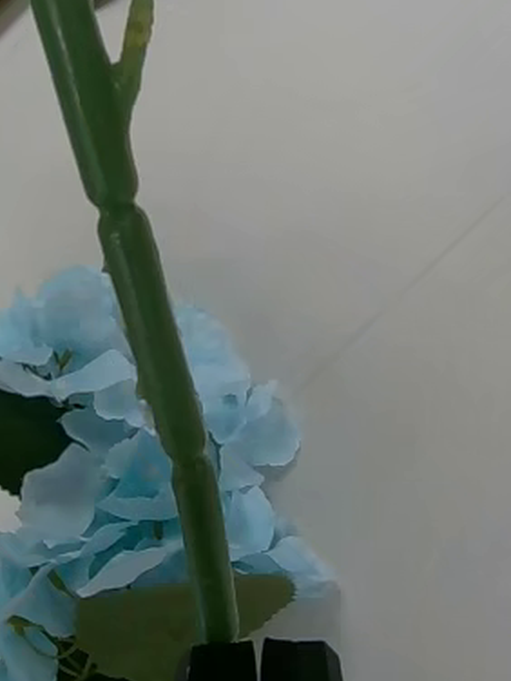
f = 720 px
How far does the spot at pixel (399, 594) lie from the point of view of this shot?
Roughly 12.0 inches.
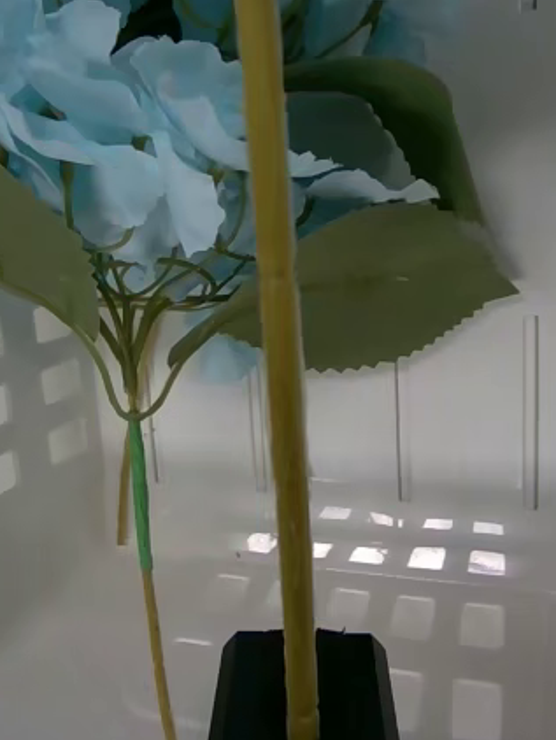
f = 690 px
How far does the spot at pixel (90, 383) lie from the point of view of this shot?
Roughly 11.8 inches.
